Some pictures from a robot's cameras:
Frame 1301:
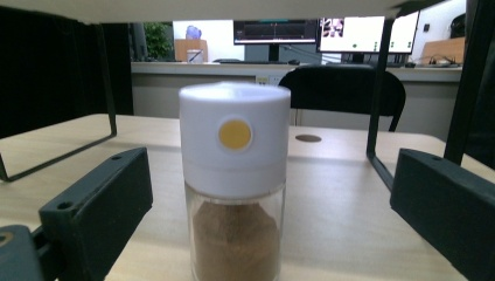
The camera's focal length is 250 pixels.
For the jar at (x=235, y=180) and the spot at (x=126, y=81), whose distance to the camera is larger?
spot at (x=126, y=81)
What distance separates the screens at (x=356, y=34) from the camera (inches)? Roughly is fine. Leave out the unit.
64
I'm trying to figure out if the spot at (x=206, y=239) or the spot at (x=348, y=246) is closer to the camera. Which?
spot at (x=206, y=239)
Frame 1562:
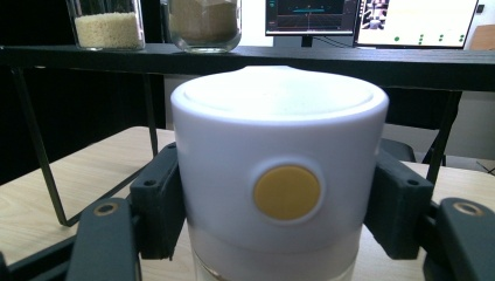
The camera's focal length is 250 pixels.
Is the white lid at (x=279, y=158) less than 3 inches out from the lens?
yes
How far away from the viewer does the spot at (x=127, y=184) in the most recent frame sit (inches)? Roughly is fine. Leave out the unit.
16
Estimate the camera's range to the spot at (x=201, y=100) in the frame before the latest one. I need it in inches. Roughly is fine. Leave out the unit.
4
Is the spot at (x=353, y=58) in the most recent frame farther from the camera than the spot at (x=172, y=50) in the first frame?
no
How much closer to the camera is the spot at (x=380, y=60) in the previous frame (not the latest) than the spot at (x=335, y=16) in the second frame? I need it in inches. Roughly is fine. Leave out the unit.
51
